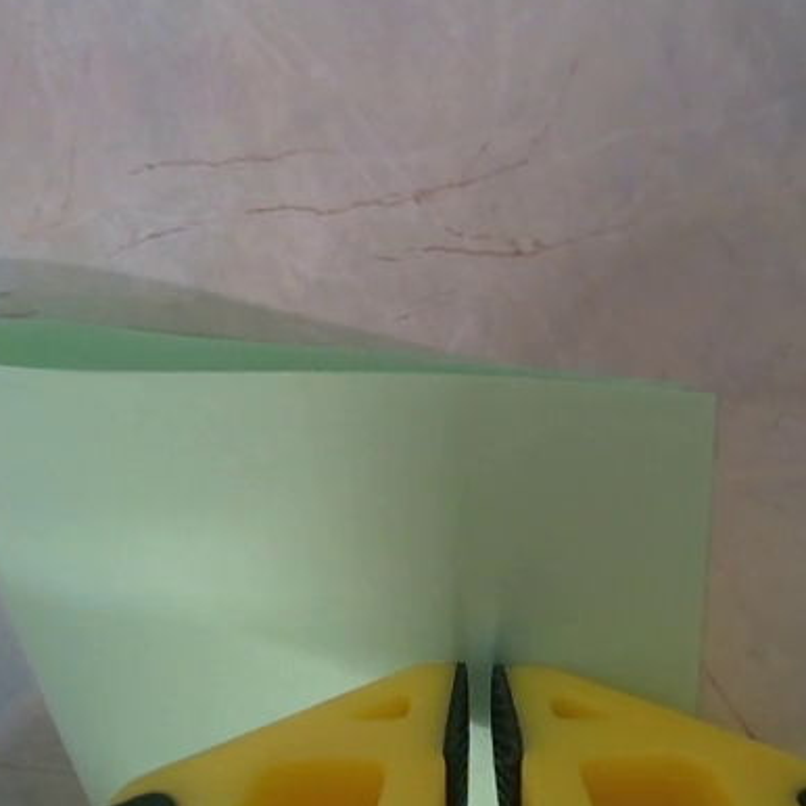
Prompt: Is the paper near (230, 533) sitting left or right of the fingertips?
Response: left

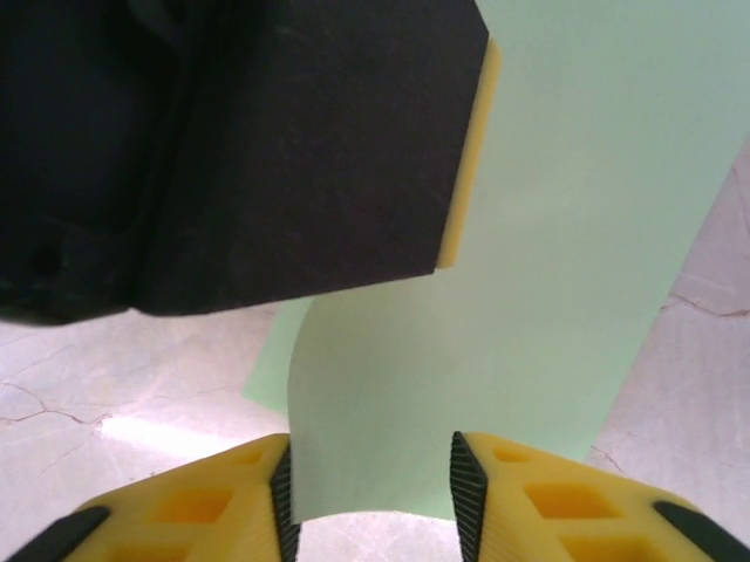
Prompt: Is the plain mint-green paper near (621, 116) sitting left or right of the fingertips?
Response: right

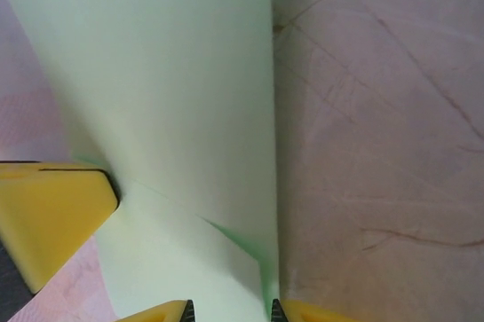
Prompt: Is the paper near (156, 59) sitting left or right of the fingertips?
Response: left

